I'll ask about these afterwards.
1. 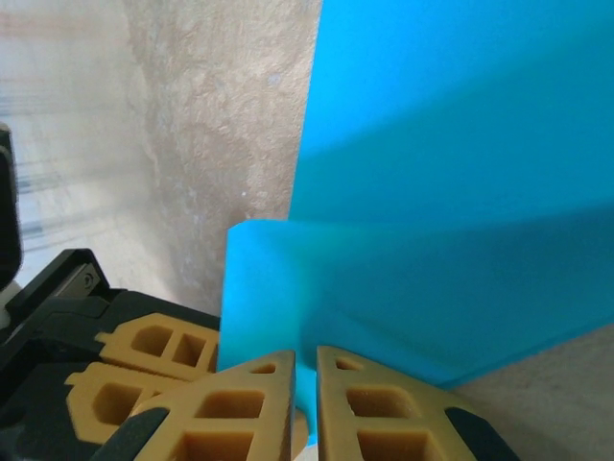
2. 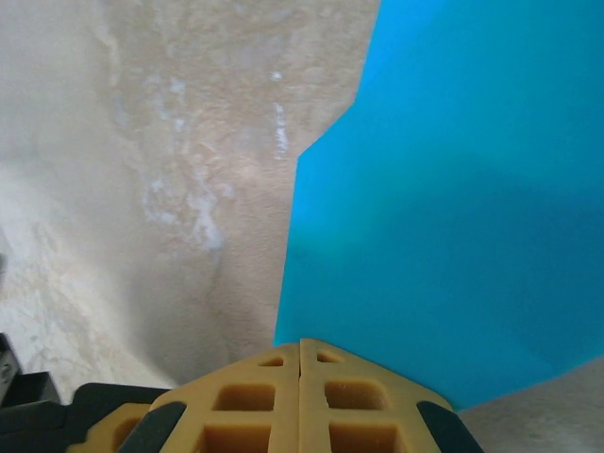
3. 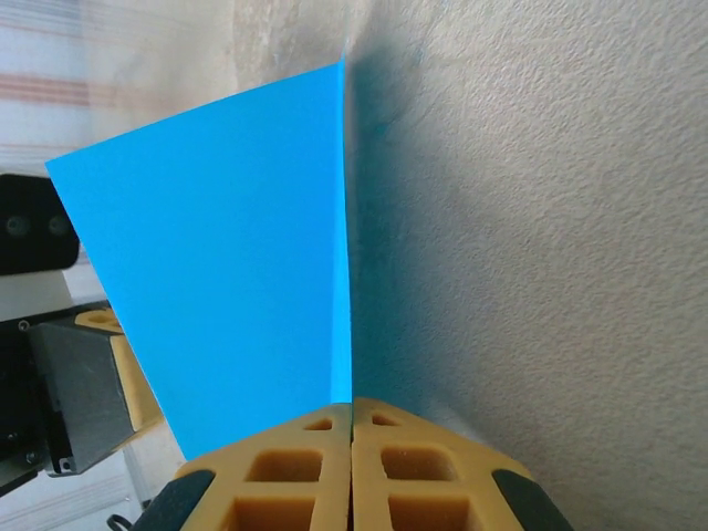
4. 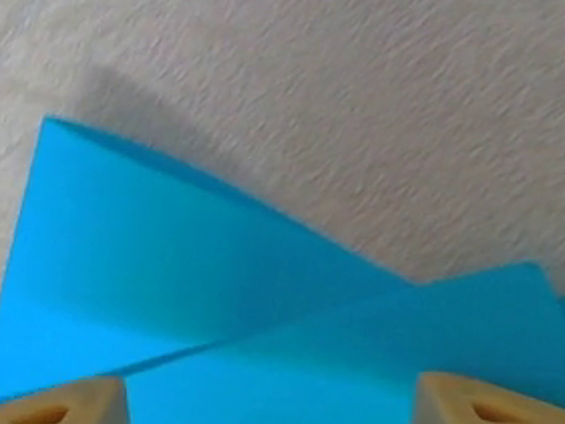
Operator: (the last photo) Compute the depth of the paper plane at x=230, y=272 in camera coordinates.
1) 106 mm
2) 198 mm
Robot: 1)
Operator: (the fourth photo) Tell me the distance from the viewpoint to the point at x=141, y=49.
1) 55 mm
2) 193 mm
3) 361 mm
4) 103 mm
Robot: 4)
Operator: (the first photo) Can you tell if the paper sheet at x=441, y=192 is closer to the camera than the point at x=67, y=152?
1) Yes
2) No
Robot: 1)
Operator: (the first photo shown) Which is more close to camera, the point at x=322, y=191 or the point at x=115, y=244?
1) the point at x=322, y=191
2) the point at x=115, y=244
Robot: 1)
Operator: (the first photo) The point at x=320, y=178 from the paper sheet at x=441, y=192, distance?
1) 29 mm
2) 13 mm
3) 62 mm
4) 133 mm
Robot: 1)
